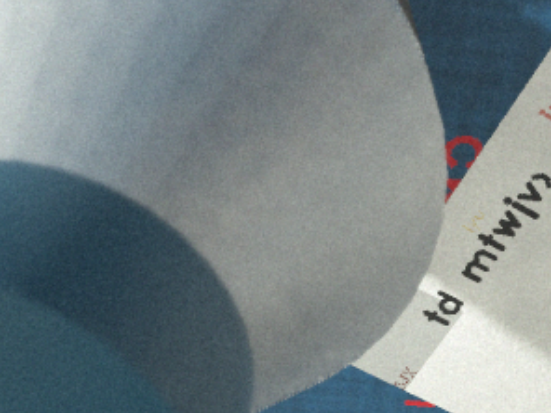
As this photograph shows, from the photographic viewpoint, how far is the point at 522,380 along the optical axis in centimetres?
20.9

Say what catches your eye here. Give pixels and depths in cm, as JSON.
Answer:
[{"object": "bottle", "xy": [49, 317], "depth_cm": 3.4}]

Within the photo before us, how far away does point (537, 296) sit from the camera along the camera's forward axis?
19.7 centimetres

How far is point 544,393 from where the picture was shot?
21.0cm

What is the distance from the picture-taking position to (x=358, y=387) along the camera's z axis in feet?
0.714

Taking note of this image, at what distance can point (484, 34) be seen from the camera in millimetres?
173
